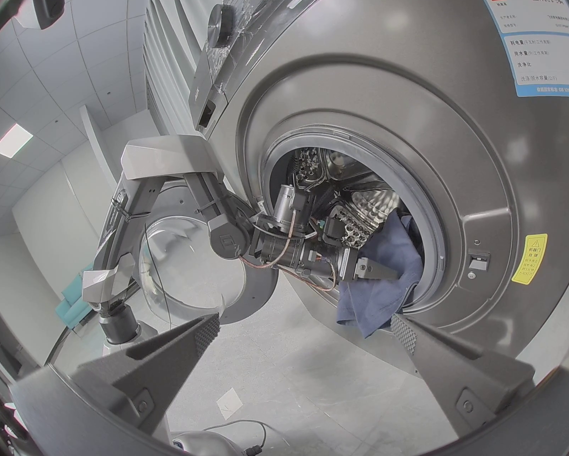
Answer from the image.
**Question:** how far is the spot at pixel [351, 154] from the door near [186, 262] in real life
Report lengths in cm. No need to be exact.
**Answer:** 47 cm.

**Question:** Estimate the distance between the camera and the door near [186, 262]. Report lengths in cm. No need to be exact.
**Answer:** 46 cm.

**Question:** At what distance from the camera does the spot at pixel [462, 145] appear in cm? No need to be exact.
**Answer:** 9 cm.

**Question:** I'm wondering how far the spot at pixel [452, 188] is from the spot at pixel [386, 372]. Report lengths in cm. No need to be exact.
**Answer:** 55 cm.

